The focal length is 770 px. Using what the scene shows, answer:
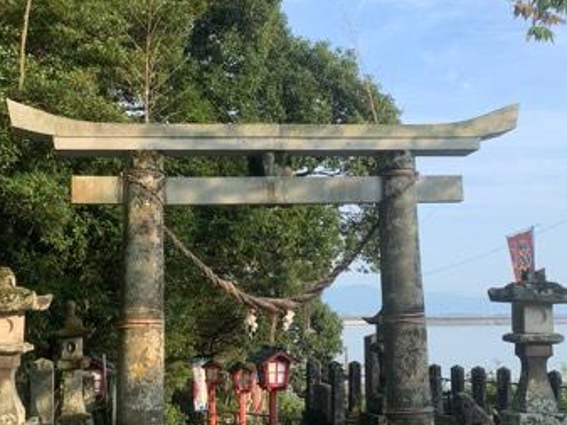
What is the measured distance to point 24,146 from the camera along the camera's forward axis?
38.7 feet

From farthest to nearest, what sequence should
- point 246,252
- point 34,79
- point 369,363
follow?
point 246,252 > point 369,363 > point 34,79

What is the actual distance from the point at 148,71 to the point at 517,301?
418 inches

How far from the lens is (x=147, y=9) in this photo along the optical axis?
15.8m

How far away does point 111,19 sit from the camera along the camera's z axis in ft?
45.5

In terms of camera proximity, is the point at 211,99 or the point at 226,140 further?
the point at 211,99

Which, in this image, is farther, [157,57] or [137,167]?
[157,57]

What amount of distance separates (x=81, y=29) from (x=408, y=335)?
812cm

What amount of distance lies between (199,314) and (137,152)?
8.96 metres

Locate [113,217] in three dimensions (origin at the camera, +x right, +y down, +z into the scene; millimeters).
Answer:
(-3031, 91, 13601)

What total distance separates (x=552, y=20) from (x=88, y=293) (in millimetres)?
9127

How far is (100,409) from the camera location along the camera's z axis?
1210cm

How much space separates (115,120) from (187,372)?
20.4 ft

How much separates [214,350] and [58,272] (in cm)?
622

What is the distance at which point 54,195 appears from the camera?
36.6 ft

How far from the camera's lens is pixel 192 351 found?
1717cm

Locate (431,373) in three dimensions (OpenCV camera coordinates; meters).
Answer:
(2.84, 3.10, 14.78)

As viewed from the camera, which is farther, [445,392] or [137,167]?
[445,392]

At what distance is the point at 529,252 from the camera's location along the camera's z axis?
7040mm

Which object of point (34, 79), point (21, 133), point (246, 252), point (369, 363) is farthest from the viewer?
point (246, 252)

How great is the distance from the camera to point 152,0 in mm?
15925

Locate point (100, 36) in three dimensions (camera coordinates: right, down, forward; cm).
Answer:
(-333, -320, 1389)

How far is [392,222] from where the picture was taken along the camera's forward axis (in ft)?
30.5
